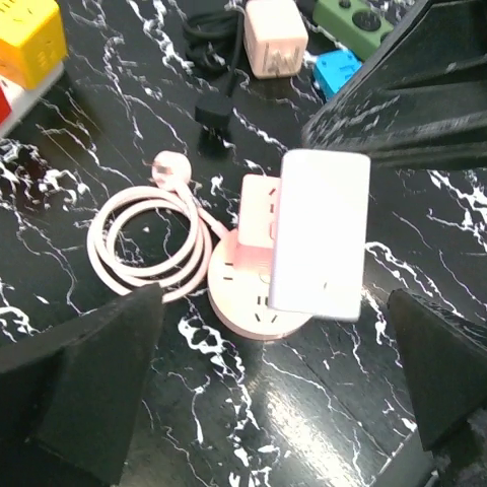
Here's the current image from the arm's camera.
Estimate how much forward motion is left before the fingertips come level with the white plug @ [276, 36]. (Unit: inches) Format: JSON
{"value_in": 14}
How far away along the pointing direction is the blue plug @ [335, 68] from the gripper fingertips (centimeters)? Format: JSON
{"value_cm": 37}
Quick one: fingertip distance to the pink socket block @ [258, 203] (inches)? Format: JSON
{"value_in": 6}
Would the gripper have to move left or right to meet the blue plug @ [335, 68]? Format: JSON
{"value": "right"}
